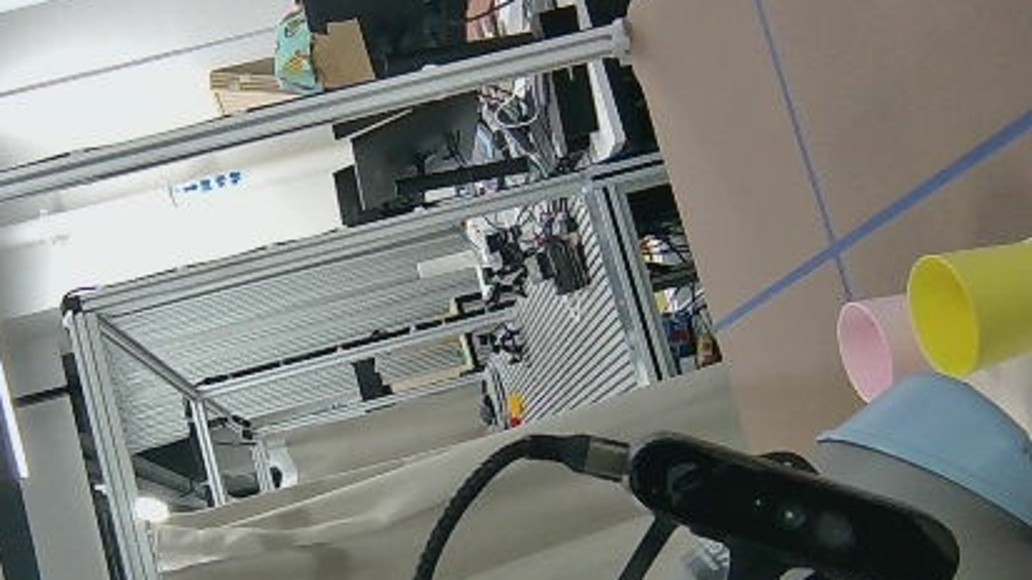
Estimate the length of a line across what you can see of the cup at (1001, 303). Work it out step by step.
Actual span ≈ 6.5 cm
Edge pixels: (980, 248), (1020, 353)
Apparent span = √((1020 − 980)² + (353 − 248)²) = 112 px
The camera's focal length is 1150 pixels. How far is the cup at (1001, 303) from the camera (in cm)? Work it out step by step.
Distance from the camera = focal length × actual span ÷ apparent span = 1150 × 6.5 ÷ 112 = 66.7 cm
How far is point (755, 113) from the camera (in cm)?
111.2
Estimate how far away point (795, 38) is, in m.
0.983
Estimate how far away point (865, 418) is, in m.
0.502
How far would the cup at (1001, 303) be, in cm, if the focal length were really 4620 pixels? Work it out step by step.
Distance from the camera = focal length × actual span ÷ apparent span = 4620 × 6.5 ÷ 112 = 268.1 cm
